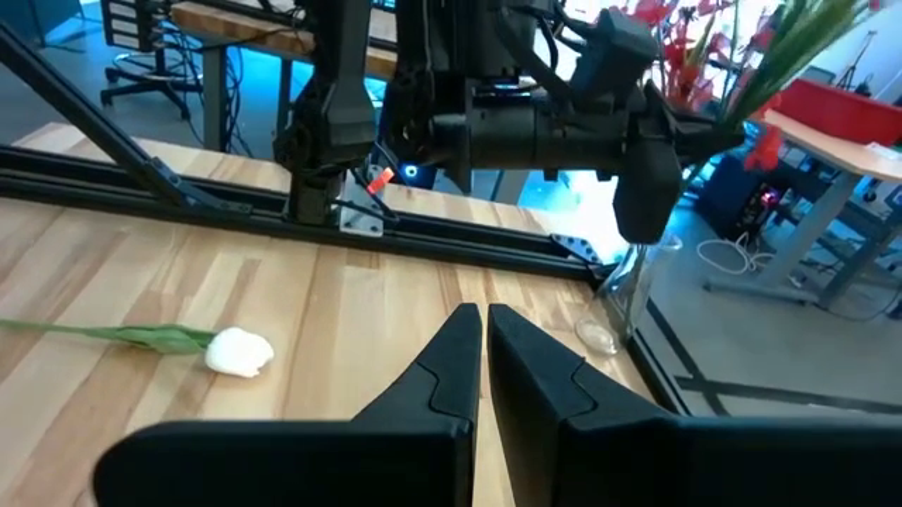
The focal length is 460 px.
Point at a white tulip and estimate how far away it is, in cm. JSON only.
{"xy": [240, 354], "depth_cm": 35.3}
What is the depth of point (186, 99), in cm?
273.3
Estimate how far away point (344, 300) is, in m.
0.462
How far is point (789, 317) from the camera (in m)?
2.435
